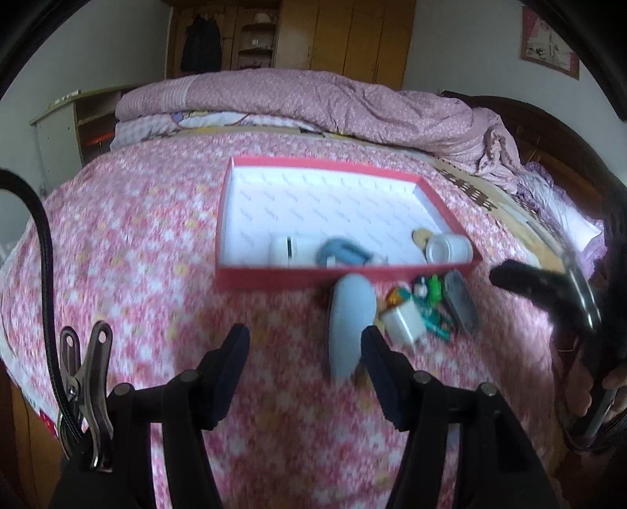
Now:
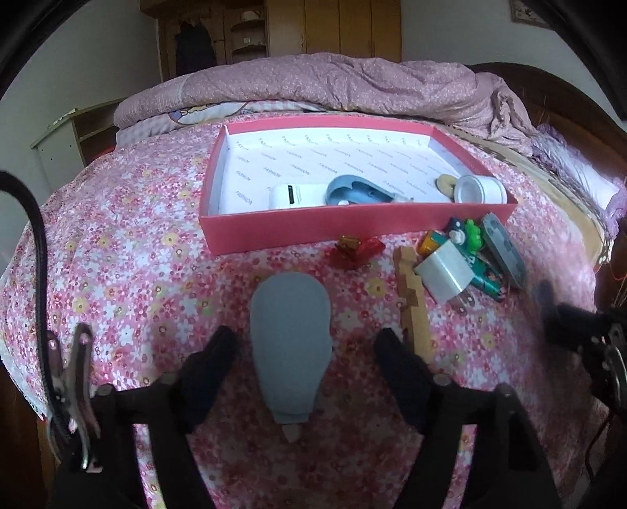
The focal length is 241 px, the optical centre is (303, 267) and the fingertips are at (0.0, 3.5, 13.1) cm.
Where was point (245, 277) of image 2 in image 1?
[248, 313]
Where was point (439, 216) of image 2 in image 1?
[408, 274]
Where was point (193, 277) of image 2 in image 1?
[204, 308]
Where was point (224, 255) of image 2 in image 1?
[230, 291]
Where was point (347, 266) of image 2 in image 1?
[328, 311]
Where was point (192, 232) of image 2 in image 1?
[202, 266]
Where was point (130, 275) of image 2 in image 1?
[145, 297]
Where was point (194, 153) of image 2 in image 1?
[199, 178]
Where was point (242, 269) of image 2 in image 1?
[246, 307]
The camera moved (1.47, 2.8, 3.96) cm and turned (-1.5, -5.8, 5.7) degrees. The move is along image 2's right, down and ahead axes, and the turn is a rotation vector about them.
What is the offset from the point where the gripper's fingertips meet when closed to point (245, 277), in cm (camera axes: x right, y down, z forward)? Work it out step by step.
Same point in image 1: (248, 313)
Lens distortion: small
With the camera's turn undone = (248, 313) rotated by (1.5, 5.8, -5.7) degrees = (278, 310)
Parallax in x = 278 - 245 = 33 px
Pixels from centre = 278 - 303 = -25 px
Depth = (focal length · move right - pixels from centre · move ahead) / parallax = (241 · 1.47 - (-25) · 3.96) / 33 = (354.27 - (-99)) / 33 = 453.27 / 33 = 13.7 cm
Right of the camera = (x - centre x) · depth / focal length = (245 - 303) · 13.7 / 241 = -3.3 cm
Down from the camera = (y - centre y) · depth / focal length = (277 - 267) · 13.7 / 241 = 0.6 cm
From the fingertips = (right, down, depth) - fingertips = (-3.3, 0.6, 13.7) - (0.0, 3.5, 13.1) = (-3.3, -2.9, 0.6) cm
Between the fingers? no
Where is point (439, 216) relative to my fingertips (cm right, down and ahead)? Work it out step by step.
Same point in image 1: (408, 274)
Lens distortion: too large to triangulate
Depth ≈ 15.4 cm
Right of the camera ≈ 10.0 cm
Down from the camera ≈ -3.8 cm
From the fingertips = (right, down, depth) - fingertips = (10.0, -3.8, 15.4) - (0.0, 3.5, 13.1) = (10.0, -7.3, 2.3) cm
Between the fingers? no
